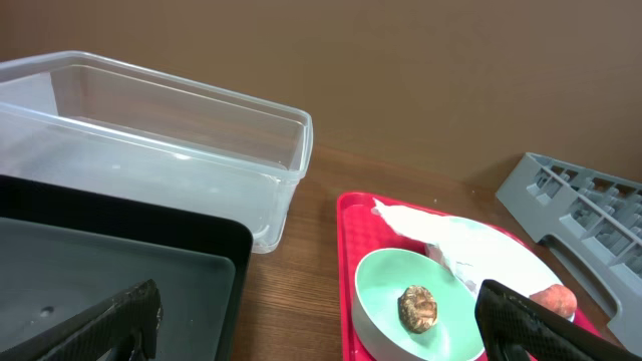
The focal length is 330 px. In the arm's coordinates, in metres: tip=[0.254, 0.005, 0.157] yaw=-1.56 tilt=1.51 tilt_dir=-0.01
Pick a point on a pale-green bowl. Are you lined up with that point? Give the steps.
Pale-green bowl: at (393, 269)
Going straight down, the gripper lands: below the picture
Gap right in the picture ≈ 0.118 m
Gap up in the picture ≈ 0.177 m
Picture right, in the arm's axes = (cos(yaw), sin(yaw)) = (cos(-1.56), sin(-1.56)) = (0.011, -1.000)
Picture up, in the arm's axes = (-sin(yaw), cos(yaw)) = (1.000, 0.011)
Move = gap right × picture right + gap up × picture up = 0.118 × (0.011, -1.000) + 0.177 × (1.000, 0.011) = (0.178, -0.116) m
New position = tip + move = (0.254, 0.005) + (0.178, -0.116) = (0.432, -0.111) m
Distance to move = √(0.178² + (-0.116)²) = 0.212 m
Lined up (within 0.02 m)? 0.212 ≥ 0.02, so no
